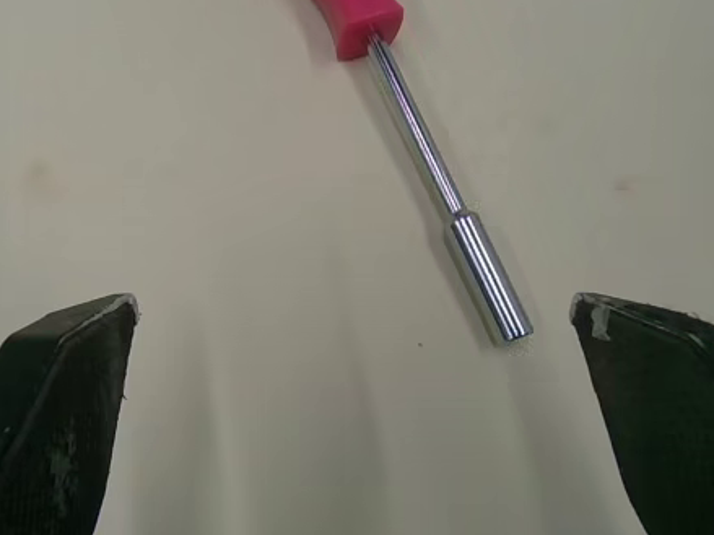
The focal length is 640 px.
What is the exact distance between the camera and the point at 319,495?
0.477 feet

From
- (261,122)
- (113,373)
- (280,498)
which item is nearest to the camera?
(113,373)

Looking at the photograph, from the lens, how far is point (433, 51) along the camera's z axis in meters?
0.185

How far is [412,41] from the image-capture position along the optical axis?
0.605ft

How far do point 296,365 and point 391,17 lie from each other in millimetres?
94

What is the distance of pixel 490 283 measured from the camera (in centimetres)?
15.9

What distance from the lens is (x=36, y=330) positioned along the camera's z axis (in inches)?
2.98

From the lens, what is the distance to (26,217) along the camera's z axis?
0.152 meters

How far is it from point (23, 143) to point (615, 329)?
0.472 ft

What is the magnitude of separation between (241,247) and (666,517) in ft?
0.353

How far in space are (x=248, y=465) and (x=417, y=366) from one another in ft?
0.151

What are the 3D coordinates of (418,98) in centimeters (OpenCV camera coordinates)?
(1.7, -4.7, 17.9)

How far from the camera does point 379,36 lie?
0.173m

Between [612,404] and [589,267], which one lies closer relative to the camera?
[612,404]

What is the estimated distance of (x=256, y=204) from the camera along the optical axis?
0.163 meters

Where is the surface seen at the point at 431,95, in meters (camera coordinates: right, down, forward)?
(0.021, -0.048, 0.180)

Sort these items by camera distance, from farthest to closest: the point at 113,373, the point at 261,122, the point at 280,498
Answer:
the point at 261,122, the point at 280,498, the point at 113,373

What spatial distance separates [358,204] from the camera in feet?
0.547

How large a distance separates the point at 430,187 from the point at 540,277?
0.119 feet

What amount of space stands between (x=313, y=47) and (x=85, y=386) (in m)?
0.130

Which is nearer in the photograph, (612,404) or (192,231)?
(612,404)

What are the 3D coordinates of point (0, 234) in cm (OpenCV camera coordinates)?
(-8.7, -0.8, 14.9)

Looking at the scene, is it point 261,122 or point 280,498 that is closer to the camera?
point 280,498
